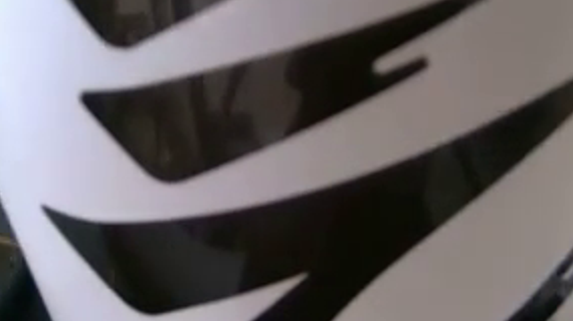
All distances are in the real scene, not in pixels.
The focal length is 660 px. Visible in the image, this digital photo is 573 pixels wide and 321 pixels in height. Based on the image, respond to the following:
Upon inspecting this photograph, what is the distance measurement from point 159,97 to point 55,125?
11 mm

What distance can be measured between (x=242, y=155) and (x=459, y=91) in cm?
1.6

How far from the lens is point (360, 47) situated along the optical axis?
0.046m

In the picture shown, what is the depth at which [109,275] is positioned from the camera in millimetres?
59

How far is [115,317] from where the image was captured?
2.45 inches

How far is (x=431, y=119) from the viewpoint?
0.161 feet

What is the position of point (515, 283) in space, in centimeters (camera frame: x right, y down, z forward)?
(2.0, 1.1, 6.0)

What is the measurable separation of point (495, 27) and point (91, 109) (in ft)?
0.098

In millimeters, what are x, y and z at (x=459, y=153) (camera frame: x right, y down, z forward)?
(13, 0, 51)

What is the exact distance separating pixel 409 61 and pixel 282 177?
0.041 ft

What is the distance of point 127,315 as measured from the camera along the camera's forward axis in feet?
0.201

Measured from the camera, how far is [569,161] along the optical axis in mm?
54

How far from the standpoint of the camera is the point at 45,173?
0.056 metres

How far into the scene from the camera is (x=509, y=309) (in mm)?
62

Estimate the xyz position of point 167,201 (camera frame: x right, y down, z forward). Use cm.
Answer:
(-1.0, 0.3, 5.3)

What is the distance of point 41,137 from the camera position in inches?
2.12

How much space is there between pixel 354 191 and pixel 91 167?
21 mm
